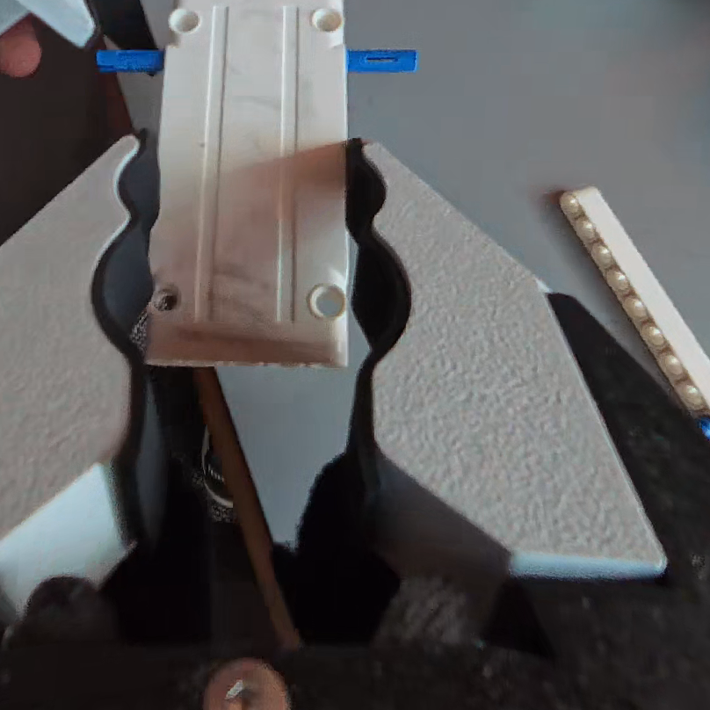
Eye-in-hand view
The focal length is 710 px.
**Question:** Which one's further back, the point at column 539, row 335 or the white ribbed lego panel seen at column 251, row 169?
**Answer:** The white ribbed lego panel seen at column 251, row 169 is deeper.

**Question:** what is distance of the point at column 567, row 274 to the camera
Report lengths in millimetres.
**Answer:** 200 mm, roughly.

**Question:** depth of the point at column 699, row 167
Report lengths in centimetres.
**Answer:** That's 22.7 cm.

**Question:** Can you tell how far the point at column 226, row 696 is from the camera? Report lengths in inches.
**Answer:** Maybe 2.2 in.

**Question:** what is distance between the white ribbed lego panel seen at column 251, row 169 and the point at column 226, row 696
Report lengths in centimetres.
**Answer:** That's roughly 10.5 cm.

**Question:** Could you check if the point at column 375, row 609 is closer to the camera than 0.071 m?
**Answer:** No

